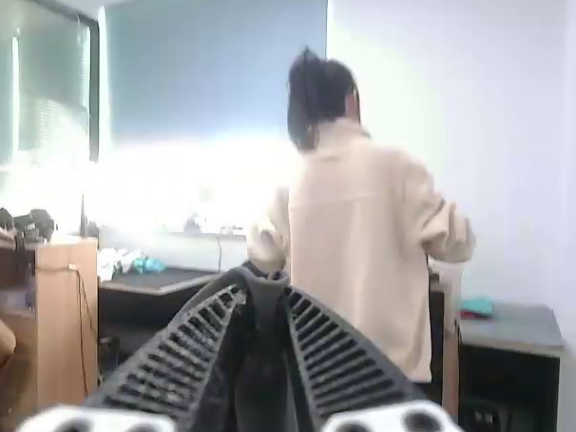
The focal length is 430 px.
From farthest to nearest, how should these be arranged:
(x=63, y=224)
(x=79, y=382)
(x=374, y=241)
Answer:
1. (x=63, y=224)
2. (x=79, y=382)
3. (x=374, y=241)

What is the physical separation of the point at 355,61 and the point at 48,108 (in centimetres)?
200.0

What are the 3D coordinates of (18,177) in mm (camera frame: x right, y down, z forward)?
(-1629, -233, 2607)

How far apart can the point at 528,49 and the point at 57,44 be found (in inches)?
109.09

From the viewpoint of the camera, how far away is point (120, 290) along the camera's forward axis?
2.31 m

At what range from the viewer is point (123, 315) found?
2400 millimetres

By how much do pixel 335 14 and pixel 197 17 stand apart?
37.23 inches

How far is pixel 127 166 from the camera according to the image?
289.0 cm

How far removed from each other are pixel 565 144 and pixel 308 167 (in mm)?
1159

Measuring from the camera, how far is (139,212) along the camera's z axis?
2833 millimetres

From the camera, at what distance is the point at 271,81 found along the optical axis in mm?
2392

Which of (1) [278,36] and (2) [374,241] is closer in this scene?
(2) [374,241]

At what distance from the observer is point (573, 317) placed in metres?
1.57

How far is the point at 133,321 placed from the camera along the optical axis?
2380 millimetres

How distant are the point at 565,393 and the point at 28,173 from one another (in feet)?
9.70

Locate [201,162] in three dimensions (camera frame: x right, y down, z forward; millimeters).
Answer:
(-530, -327, 2620)

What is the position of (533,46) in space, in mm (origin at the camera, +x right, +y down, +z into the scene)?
(985, -681, 1737)

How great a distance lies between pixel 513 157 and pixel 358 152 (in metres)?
1.02

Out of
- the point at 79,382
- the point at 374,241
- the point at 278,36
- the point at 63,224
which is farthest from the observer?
the point at 63,224

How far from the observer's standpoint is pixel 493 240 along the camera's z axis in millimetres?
1784

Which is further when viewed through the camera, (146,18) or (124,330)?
(146,18)

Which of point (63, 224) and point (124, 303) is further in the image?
point (63, 224)

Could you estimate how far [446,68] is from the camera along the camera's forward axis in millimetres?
1906
